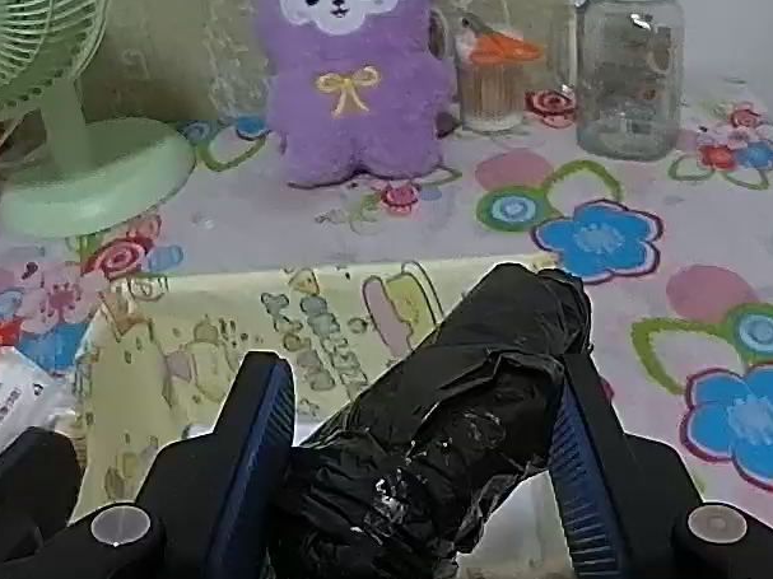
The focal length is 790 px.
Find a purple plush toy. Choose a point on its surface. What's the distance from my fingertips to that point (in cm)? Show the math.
Where the fingertips would meet: pixel (421, 393), depth ≈ 12.9 cm
Purple plush toy: pixel (354, 94), depth ≈ 55.7 cm
Forward = object depth - fingertip depth = 55.7 - 12.9 = 42.8 cm
Right of the fingertips ≈ -4.4 cm
Down from the fingertips ≈ -9.5 cm
Distance = √(forward² + right² + down²) = √(42.8² + (-4.4)² + (-9.5)²) = 44.1 cm
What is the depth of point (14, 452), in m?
0.116
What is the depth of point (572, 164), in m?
0.572
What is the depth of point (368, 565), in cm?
8.6
